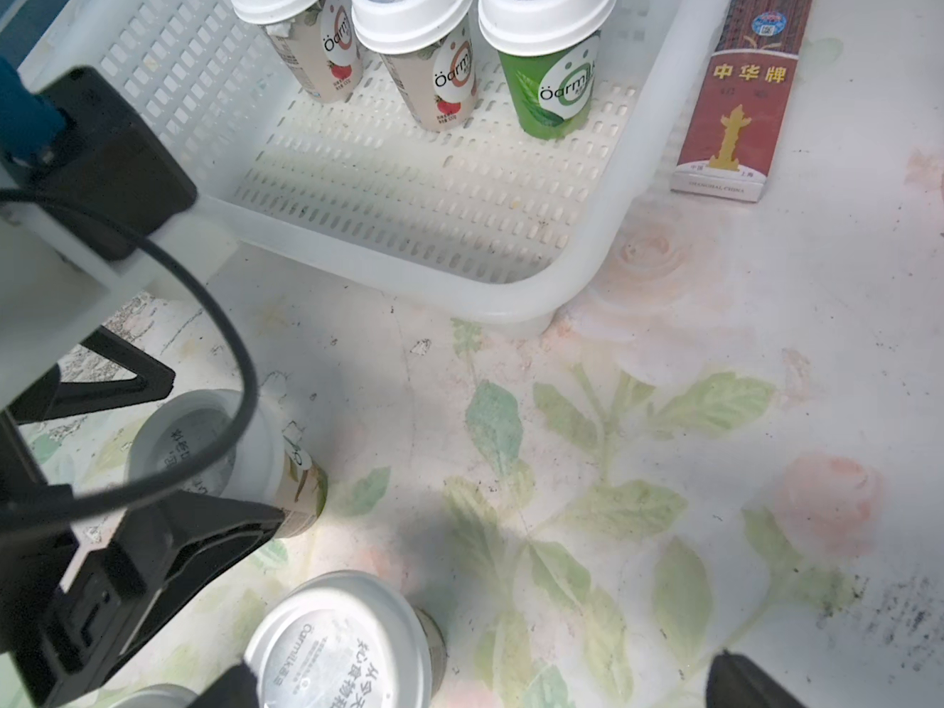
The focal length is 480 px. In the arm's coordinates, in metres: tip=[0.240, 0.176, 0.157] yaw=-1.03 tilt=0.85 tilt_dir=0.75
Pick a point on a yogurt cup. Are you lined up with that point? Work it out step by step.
Yogurt cup: at (413, 1)
Spot straight below the gripper: (547, 633)
Gap right in the image ≈ -0.048 m
Gap up in the image ≈ 0.295 m
Image right, in the arm's axes = (cos(yaw), sin(yaw)) = (cos(-1.03), sin(-1.03)) = (0.515, -0.857)
Image up, in the arm's axes = (-sin(yaw), cos(yaw)) = (0.857, 0.515)
Move = gap right × image right + gap up × image up = -0.048 × (0.515, -0.857) + 0.295 × (0.857, 0.515) = (0.228, 0.193) m
Goal = tip + move = (0.240, 0.176) + (0.228, 0.193) = (0.468, 0.369) m
Distance to move = √(0.228² + 0.193²) = 0.299 m
Lined up (within 0.02 m)? 0.299 ≥ 0.02, so no
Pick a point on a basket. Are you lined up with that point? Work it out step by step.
Basket: at (475, 217)
Spot straight below the gripper: (547, 633)
Gap right in the image ≈ -0.034 m
Gap up in the image ≈ 0.228 m
Image right, in the arm's axes = (cos(yaw), sin(yaw)) = (cos(-1.03), sin(-1.03)) = (0.515, -0.857)
Image up, in the arm's axes = (-sin(yaw), cos(yaw)) = (0.857, 0.515)
Move = gap right × image right + gap up × image up = -0.034 × (0.515, -0.857) + 0.228 × (0.857, 0.515) = (0.178, 0.147) m
Goal = tip + move = (0.240, 0.176) + (0.178, 0.147) = (0.418, 0.323) m
Distance to move = √(0.178² + 0.147²) = 0.231 m
Lined up (within 0.02 m)? 0.231 ≥ 0.02, so no
